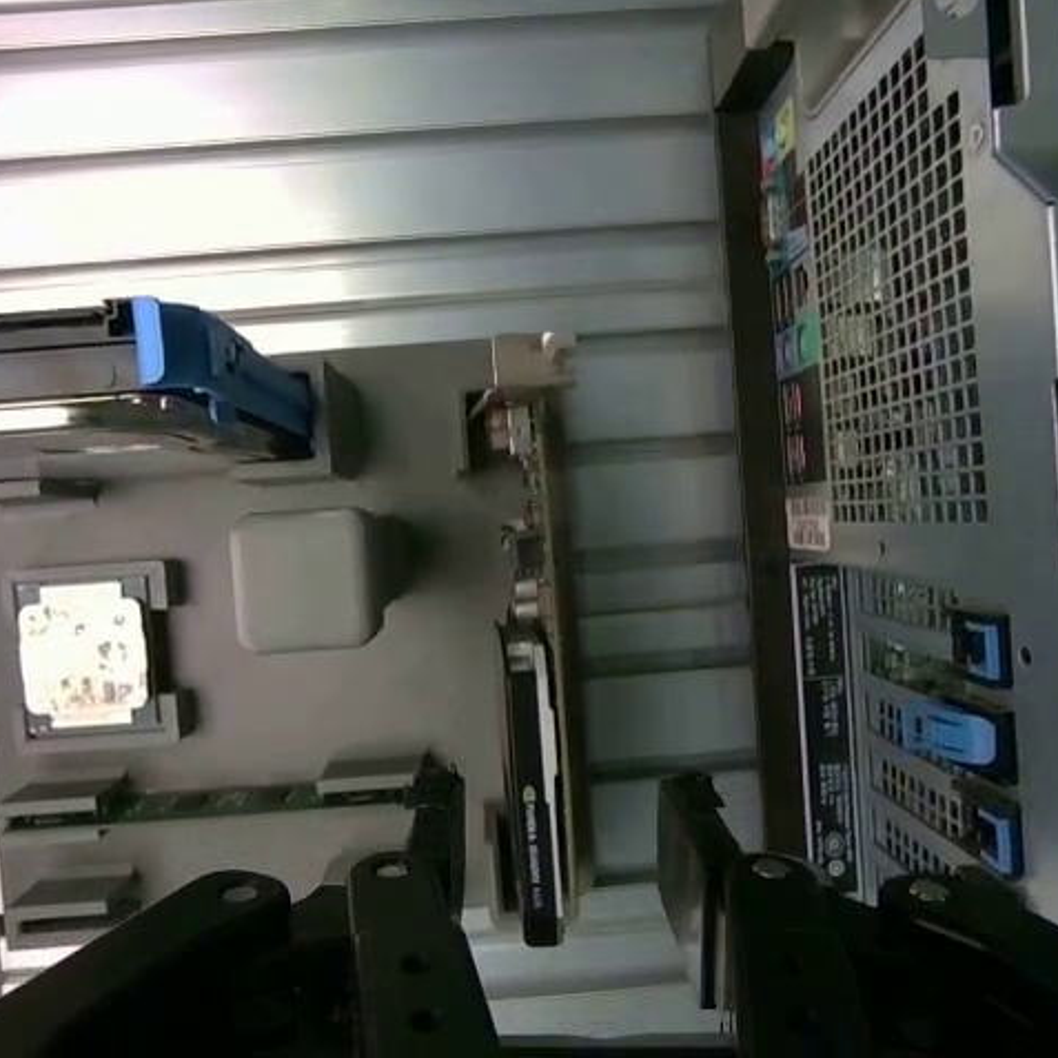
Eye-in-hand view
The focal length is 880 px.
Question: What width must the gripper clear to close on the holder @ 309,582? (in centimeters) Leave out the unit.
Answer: 2.9

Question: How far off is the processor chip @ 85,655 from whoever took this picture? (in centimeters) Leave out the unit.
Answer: 30.2

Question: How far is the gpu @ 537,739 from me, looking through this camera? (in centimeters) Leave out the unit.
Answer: 24.5

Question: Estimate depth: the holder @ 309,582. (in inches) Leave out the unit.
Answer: 7.0

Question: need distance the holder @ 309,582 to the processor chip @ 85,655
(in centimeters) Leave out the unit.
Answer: 16.8

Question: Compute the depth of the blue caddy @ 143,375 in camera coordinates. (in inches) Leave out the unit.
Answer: 6.3

